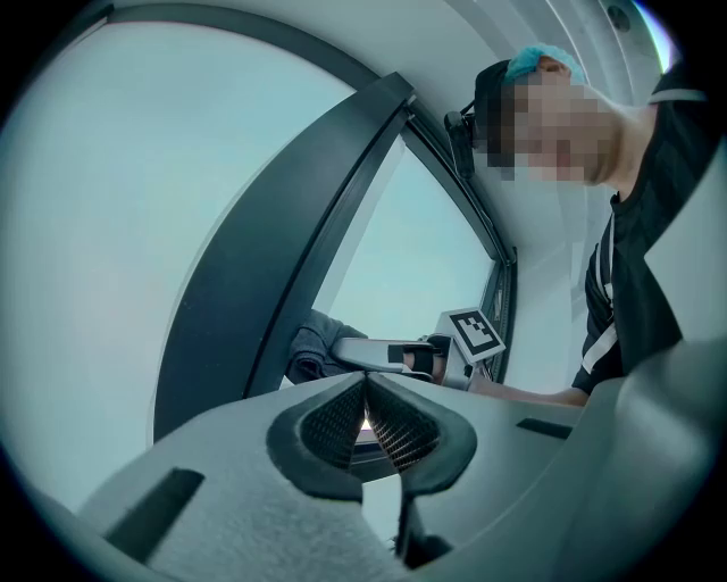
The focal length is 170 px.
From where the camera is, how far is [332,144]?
0.565 feet

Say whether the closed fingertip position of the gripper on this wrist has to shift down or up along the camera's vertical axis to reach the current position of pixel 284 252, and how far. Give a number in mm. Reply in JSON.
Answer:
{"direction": "up", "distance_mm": 87}

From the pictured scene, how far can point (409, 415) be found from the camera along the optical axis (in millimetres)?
68

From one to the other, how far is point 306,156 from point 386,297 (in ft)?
1.215

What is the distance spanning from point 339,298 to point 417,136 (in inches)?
19.71

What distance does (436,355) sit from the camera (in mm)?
172

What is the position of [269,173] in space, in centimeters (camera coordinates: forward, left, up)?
(13.6, 9.2, 11.4)

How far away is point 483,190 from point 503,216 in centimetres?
22.1

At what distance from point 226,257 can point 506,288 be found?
99.7 centimetres

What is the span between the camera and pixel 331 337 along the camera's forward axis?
18.8 centimetres

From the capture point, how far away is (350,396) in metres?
0.085

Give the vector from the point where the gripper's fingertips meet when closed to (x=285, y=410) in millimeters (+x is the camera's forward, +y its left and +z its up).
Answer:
(-49, 42, 1)

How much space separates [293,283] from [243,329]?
0.221ft

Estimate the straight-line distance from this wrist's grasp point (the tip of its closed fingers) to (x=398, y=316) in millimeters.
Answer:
390

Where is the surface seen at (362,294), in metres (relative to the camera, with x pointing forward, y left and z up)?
(0.424, 0.003, -0.012)

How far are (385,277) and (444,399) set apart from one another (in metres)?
0.393

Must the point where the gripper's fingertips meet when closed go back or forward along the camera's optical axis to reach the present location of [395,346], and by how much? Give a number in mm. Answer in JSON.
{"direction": "forward", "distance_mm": 57}

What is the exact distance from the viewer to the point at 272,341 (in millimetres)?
158

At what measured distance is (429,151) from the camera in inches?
16.13

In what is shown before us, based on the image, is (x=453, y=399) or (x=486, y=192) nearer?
(x=453, y=399)

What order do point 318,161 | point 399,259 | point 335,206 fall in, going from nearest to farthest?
point 318,161, point 335,206, point 399,259

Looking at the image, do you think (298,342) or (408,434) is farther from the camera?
(298,342)

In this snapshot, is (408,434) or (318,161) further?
(318,161)

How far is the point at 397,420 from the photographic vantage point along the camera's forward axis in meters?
0.075

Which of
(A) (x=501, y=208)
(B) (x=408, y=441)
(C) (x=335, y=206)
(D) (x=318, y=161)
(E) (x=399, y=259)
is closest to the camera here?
(B) (x=408, y=441)

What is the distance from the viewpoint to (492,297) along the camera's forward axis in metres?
0.725

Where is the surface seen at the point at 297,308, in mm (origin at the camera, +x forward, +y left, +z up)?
(175, 71, -20)
